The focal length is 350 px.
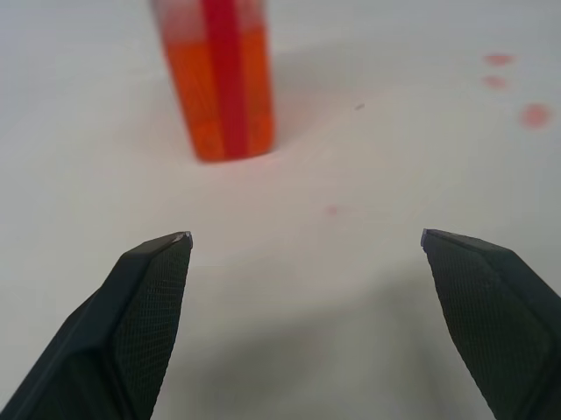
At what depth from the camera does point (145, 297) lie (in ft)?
0.228

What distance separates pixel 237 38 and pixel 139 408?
0.424 feet

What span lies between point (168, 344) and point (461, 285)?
0.071 metres

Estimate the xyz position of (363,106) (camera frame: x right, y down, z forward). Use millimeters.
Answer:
(50, -67, 220)

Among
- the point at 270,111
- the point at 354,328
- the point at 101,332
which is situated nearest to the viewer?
the point at 101,332

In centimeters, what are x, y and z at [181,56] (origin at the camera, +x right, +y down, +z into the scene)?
(-4.1, -6.3, 14.0)

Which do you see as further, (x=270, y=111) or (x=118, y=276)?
(x=270, y=111)

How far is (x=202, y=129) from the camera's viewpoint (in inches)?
6.81

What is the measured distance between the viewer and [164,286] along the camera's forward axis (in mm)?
80

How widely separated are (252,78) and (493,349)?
5.34 inches

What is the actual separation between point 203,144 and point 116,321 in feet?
0.436

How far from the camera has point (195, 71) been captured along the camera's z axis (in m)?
0.146

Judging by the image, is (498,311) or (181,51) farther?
(181,51)

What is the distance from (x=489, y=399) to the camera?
0.240 ft

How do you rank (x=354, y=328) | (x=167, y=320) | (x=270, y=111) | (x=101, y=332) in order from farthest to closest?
1. (x=270, y=111)
2. (x=354, y=328)
3. (x=167, y=320)
4. (x=101, y=332)

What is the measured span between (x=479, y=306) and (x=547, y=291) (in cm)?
1.4

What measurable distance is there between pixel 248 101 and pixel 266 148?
3.4 cm

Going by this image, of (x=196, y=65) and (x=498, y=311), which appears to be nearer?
(x=498, y=311)

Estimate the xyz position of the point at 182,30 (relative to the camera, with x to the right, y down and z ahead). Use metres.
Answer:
(-0.038, -0.070, 0.131)

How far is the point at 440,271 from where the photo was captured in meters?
0.094

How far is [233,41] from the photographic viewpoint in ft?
0.454

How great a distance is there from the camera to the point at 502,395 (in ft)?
0.227

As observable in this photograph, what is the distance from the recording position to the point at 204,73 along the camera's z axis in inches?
5.79
